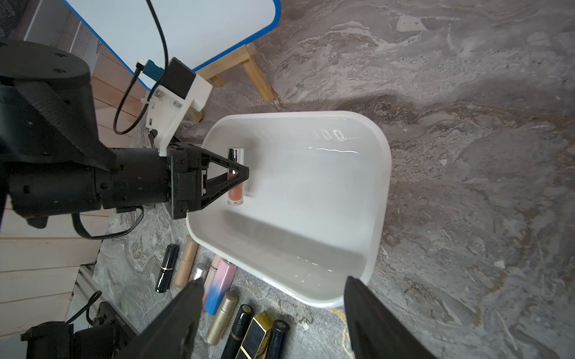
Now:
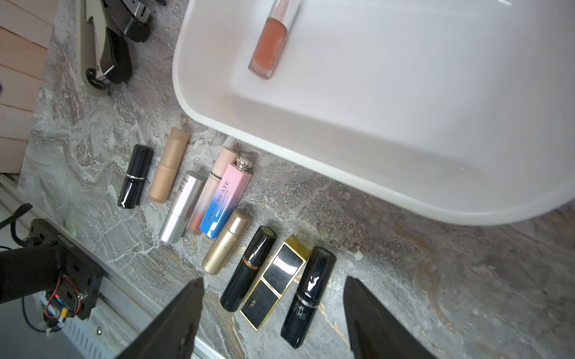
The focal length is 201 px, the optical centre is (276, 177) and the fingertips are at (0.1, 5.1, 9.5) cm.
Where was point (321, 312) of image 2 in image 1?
out of view
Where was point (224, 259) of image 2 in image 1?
[220, 332]
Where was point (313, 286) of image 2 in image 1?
[274, 354]
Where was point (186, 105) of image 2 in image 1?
[191, 232]
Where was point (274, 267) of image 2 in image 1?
[249, 339]
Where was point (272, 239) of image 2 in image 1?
[249, 316]
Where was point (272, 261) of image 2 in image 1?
[247, 333]
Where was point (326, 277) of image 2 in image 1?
[282, 346]
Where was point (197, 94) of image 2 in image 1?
[200, 220]
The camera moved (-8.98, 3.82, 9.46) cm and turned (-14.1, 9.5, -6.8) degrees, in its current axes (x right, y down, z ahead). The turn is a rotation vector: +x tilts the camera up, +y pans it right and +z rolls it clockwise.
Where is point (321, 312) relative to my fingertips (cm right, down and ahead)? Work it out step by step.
Match in image 1: out of view, so can't triangulate
Depth by eye ≈ 17.3 cm
Right of the camera ≈ 3.9 cm
Down from the camera ≈ 10.9 cm
Offset = (right, down, depth) - fingertips = (3.9, 10.9, 17.3) - (0.1, 5.1, 9.5) = (3.8, 5.8, 7.8) cm
Between the fingers? no
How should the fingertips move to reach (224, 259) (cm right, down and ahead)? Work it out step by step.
Match in image 1: (220, 332)
Lens distortion: small
With the camera's turn undone = (220, 332) rotated by (14.1, -9.5, 6.8) degrees = (178, 263)
Shift in x = 178 - 224 = -46 px
Pixels from centre = 178 - 276 = -98 px
Depth = (focal length × move right - pixels from centre × move ahead) / shift = (201 × (-8.98) - (-98) × 9.46) / (-46) = (-1804.98 - (-927.08)) / (-46) = -877.9 / (-46) = 19.1 cm
Right of the camera ≈ -4.9 cm
Down from the camera ≈ 7.3 cm
Offset = (right, down, depth) - fingertips = (-4.9, 7.3, 19.1) - (0.1, 5.1, 9.5) = (-5.0, 2.2, 9.6) cm
Between the fingers? no
